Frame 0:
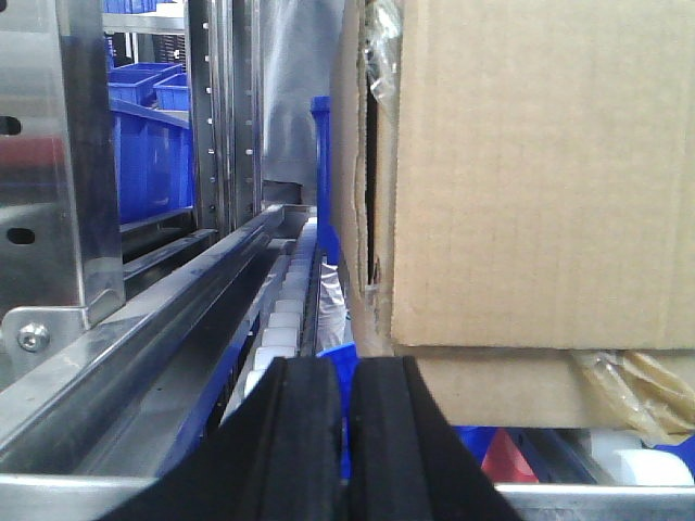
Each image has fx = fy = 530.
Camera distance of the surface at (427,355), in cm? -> 23 cm
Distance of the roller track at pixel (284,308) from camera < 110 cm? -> yes
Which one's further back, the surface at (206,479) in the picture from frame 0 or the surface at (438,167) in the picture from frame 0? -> the surface at (438,167) in the picture from frame 0
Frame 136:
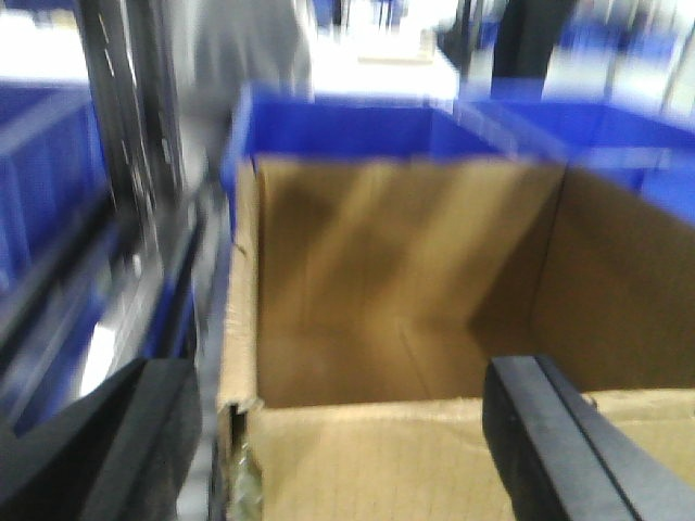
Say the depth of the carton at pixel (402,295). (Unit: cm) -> 57 cm
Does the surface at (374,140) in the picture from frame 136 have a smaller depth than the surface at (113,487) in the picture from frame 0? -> no
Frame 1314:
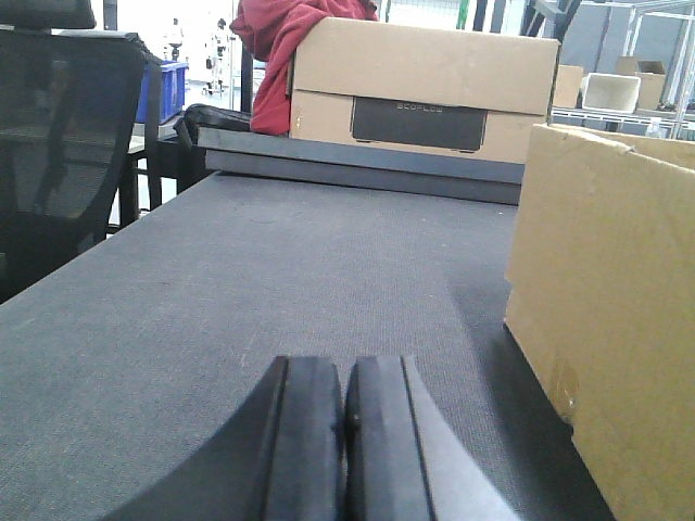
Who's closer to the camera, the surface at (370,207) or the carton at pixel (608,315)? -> the carton at pixel (608,315)
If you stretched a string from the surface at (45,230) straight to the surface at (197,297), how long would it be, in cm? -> 65 cm
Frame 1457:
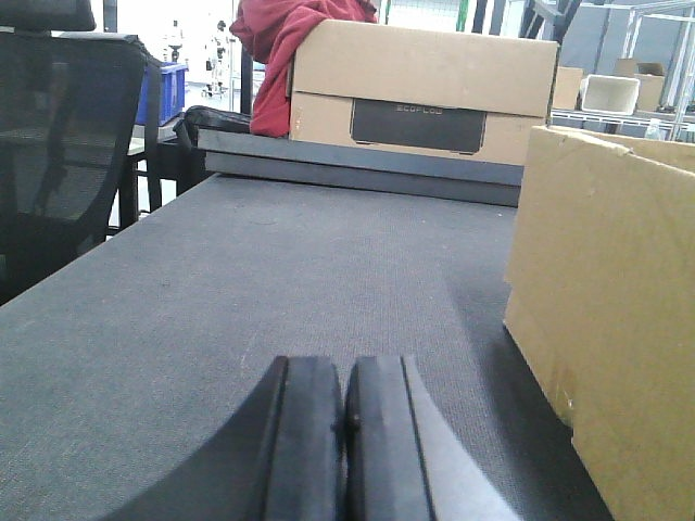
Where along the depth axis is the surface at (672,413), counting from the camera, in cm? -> 24 cm
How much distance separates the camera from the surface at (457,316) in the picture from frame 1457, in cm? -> 53 cm
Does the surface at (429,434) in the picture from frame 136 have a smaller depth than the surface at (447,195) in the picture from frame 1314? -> yes
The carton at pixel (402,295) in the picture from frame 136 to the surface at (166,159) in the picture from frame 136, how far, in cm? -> 53 cm
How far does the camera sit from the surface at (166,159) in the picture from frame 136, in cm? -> 91 cm
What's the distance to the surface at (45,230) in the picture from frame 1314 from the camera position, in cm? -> 101 cm
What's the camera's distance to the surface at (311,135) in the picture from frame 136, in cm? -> 91 cm
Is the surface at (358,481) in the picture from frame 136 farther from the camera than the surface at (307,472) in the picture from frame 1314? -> yes
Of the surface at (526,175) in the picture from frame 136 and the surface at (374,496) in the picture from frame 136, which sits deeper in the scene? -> the surface at (526,175) in the picture from frame 136
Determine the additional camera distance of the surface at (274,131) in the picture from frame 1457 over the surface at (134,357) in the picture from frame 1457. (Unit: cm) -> 54 cm
